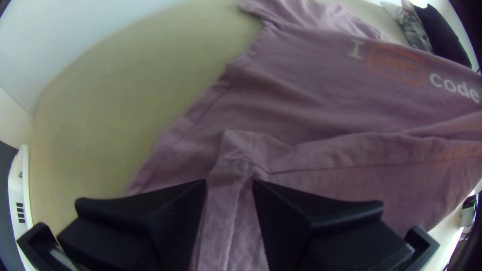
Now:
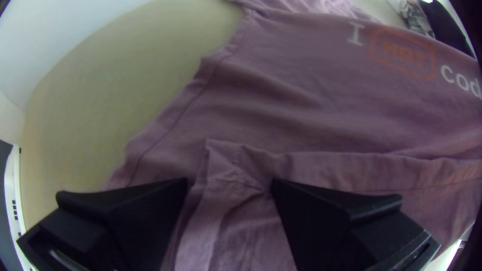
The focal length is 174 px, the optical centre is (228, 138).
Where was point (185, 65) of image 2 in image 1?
[211, 68]
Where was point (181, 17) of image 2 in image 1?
[202, 23]
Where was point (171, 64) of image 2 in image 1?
[198, 67]
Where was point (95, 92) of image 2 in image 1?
[118, 88]
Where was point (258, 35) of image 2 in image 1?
[274, 44]
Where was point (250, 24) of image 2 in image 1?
[267, 34]
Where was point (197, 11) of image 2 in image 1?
[217, 19]
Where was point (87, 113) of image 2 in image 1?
[109, 108]
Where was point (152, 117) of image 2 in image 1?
[183, 113]
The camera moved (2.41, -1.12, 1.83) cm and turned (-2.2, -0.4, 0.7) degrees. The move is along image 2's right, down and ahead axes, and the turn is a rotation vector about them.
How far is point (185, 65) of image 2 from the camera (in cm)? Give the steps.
Match in image 1: (211, 68)
Lens distortion: too large to triangulate
Depth ≈ 15.4 cm
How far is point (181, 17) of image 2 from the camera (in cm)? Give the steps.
Match in image 1: (202, 23)
Lens distortion: too large to triangulate
Depth ≈ 18.2 cm
